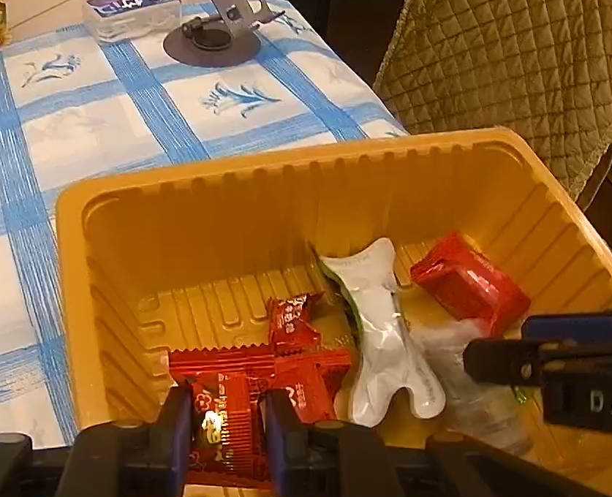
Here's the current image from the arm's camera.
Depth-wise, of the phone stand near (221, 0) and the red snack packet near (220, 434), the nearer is the red snack packet.
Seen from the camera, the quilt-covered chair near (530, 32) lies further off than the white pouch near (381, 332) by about 409 mm.
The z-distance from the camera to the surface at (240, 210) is 279 mm.
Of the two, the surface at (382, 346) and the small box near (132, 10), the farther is the small box near (132, 10).
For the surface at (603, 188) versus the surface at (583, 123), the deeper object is the surface at (603, 188).
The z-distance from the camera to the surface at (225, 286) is 298 mm.
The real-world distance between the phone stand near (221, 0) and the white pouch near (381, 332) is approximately 304 mm.
